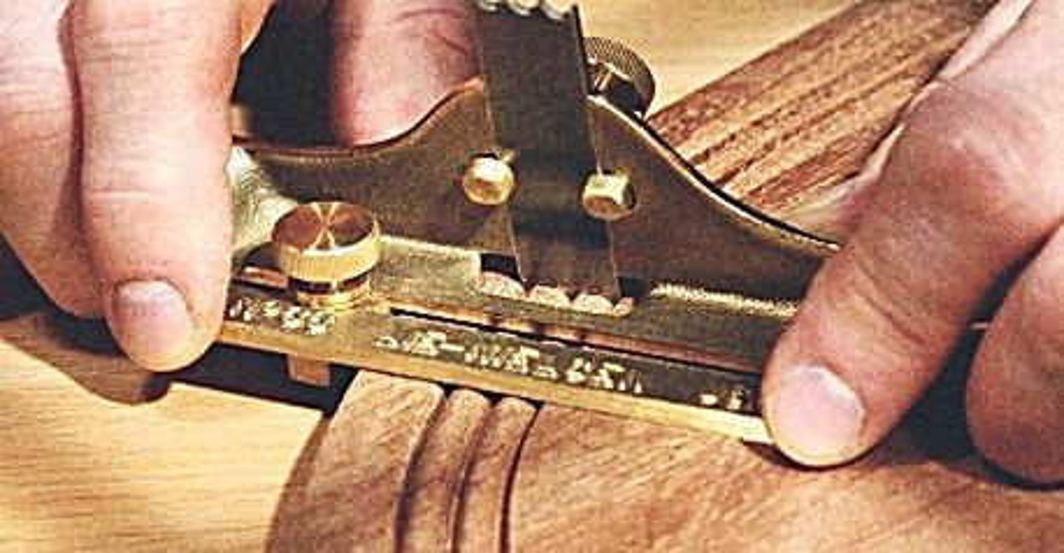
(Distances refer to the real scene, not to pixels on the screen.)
Calculate the distance from pixel <672, 117> to pixel <193, 119>.
=> 3.8 inches
Pixel <672, 117> — depth?
=> 19.3 inches
Depth of the brass nut at <326, 252> from the viewer?
=> 16.4 inches
how far away is pixel <777, 147> from the camera in this shot
=> 18.8 inches
I'd like the distance from the camera to pixel <328, 335>.
=> 16.5 inches
